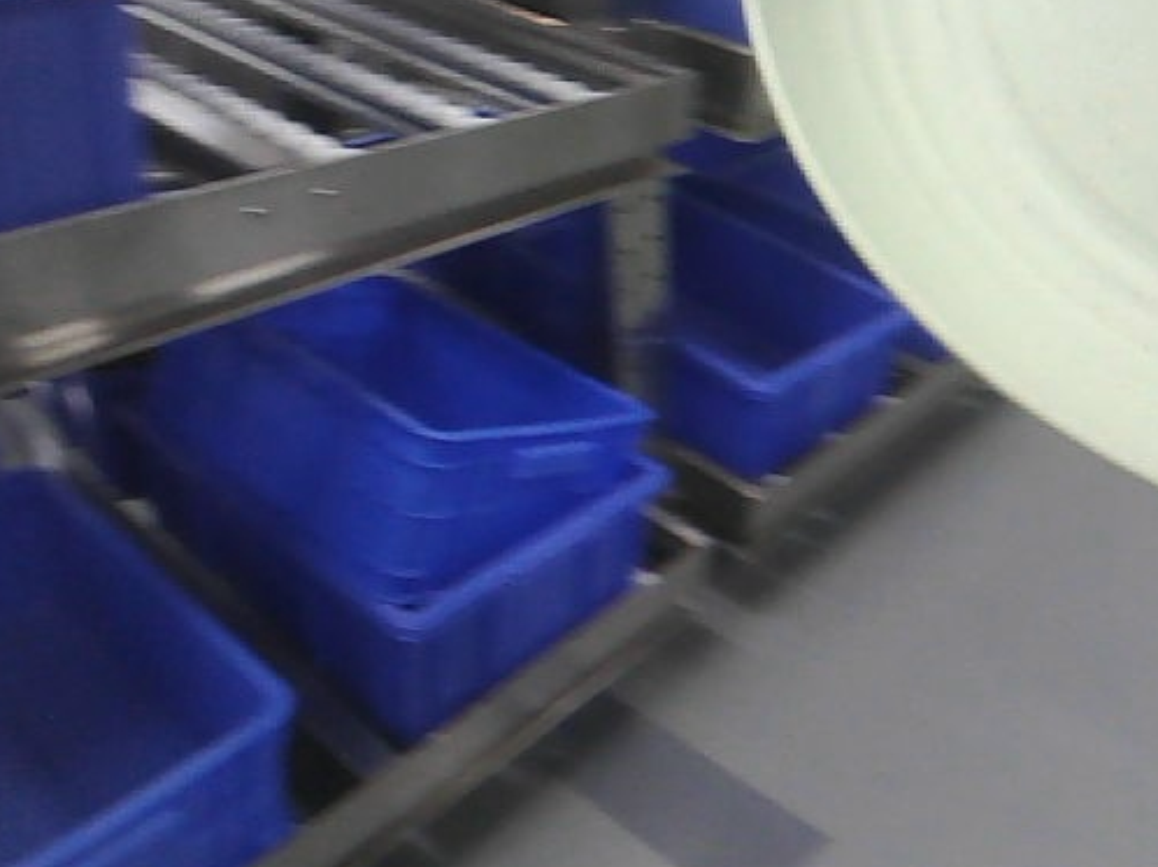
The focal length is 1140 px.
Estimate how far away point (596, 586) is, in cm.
124.8
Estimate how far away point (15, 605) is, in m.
1.140
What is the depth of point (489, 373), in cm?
130.7
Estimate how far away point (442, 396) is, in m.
1.342
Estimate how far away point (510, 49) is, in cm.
127.0
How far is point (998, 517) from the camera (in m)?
1.781
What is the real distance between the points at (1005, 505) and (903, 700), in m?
0.524
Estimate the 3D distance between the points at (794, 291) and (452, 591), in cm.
84.4
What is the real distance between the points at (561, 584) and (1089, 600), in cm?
81.6
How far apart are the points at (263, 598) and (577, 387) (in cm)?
38.4
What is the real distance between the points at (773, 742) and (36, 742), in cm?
77.3
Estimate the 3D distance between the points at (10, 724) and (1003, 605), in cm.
119.3
